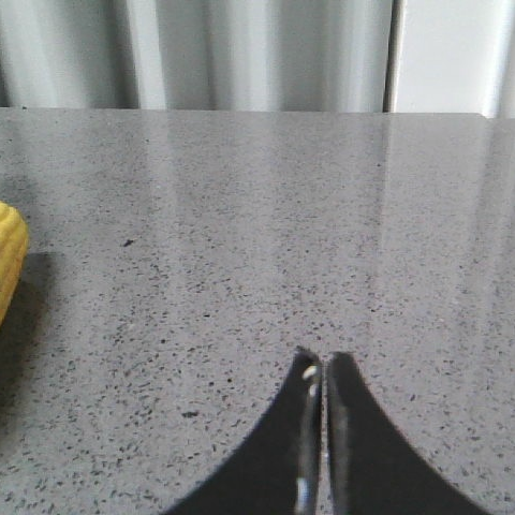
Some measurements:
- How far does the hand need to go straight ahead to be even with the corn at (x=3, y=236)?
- 13.7 centimetres
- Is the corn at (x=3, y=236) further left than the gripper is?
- yes
